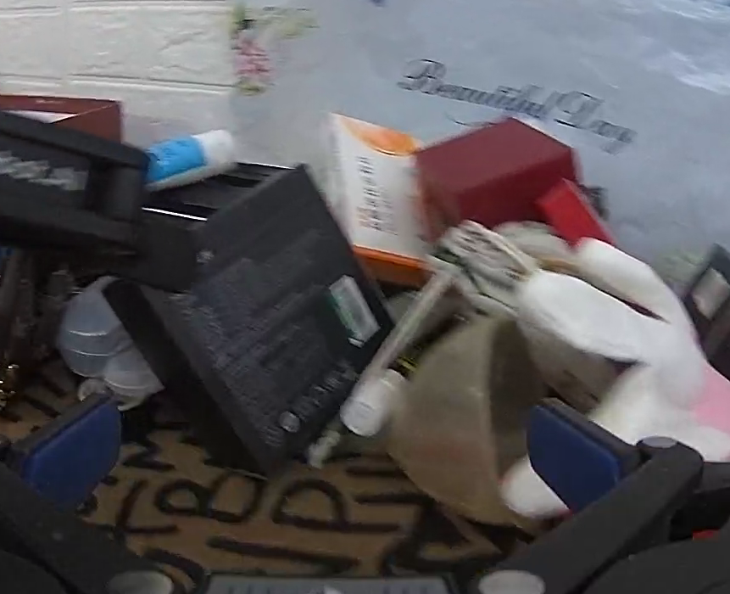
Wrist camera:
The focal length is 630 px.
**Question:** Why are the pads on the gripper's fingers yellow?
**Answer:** They are blue, not yellow.

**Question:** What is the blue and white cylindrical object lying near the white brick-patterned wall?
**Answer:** It appears to be a tube or bottle.

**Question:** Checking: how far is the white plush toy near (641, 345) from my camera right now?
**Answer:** ~223mm.

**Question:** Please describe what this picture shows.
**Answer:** A gripper with two blue-padded fingers faces a cluttered pile of boxes, containers, a soft white item and other objects on a brown surface with black lettering, in front of a pale backdrop.

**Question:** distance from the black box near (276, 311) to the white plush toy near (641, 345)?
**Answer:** ~146mm.

